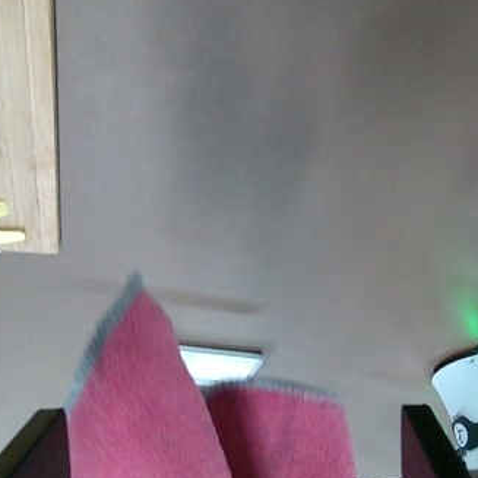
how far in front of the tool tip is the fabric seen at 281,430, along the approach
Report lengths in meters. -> 0.048 meters.
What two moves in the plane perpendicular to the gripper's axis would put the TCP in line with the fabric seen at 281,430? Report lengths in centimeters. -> Right: 1.4 centimeters, then down: 3.1 centimeters.
